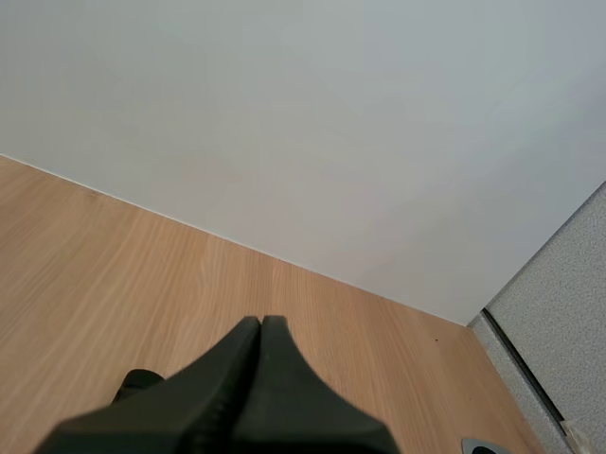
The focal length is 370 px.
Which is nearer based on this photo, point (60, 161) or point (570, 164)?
point (60, 161)

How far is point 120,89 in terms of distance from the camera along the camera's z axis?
0.350 metres

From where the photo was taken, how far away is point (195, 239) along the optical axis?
42.1cm

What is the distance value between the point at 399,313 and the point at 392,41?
0.336 m

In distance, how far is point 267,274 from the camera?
43.3 cm

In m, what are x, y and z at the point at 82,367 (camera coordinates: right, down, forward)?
(-0.152, 0.093, 0.247)

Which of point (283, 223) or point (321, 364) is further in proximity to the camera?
point (283, 223)

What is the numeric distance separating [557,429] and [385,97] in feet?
1.321

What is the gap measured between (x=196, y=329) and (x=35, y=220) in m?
0.180

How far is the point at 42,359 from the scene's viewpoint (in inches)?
9.42

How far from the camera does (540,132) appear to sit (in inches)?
15.39

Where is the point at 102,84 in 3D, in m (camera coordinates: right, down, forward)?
(-0.193, -0.140, 0.347)

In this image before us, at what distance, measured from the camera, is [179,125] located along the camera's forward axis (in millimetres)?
371

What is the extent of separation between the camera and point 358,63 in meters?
0.346

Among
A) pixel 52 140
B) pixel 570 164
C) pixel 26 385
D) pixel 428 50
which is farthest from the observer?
pixel 570 164

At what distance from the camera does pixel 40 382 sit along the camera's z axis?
0.748 ft

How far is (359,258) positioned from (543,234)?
9.32 inches

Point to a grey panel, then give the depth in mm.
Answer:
(560, 370), 415 mm
